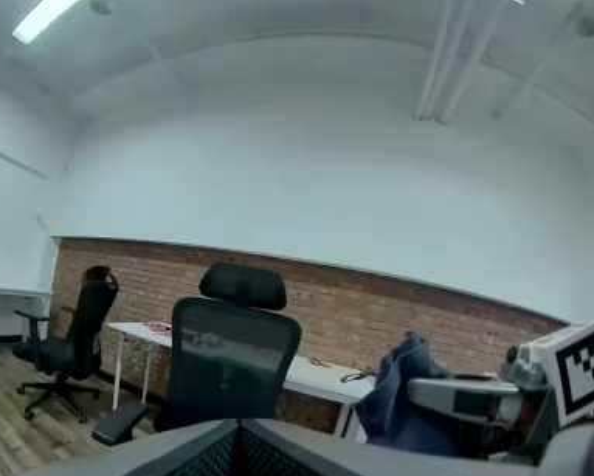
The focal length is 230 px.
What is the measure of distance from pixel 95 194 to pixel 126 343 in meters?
1.62

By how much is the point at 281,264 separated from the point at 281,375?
38.61 inches

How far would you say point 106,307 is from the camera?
120.7cm

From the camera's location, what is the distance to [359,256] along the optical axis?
1574mm

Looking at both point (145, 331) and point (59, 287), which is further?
point (59, 287)

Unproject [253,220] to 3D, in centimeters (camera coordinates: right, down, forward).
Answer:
(-30.2, -12.7, 168.9)

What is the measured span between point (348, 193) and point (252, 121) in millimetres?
1001

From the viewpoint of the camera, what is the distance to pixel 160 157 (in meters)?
1.95

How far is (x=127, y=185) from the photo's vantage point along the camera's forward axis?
1901mm

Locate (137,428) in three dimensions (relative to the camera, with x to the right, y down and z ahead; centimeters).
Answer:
(-101.6, 124.7, 96.0)

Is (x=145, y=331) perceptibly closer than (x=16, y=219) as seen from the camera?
Yes

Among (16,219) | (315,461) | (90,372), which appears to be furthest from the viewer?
(16,219)

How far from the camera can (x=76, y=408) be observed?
785 millimetres

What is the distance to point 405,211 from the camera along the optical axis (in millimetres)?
1649

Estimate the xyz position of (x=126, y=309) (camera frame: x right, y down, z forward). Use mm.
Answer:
(-1500, 577, 1641)

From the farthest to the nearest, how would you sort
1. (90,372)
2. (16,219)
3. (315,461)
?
(16,219) > (90,372) > (315,461)

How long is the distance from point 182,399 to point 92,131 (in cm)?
336.6

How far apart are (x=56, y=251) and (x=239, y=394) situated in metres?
2.94

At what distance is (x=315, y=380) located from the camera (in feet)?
3.26

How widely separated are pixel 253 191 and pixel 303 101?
0.93 m

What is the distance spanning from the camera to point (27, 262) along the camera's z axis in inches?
60.18

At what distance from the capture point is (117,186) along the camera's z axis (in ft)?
6.28

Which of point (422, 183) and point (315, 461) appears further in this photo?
point (422, 183)
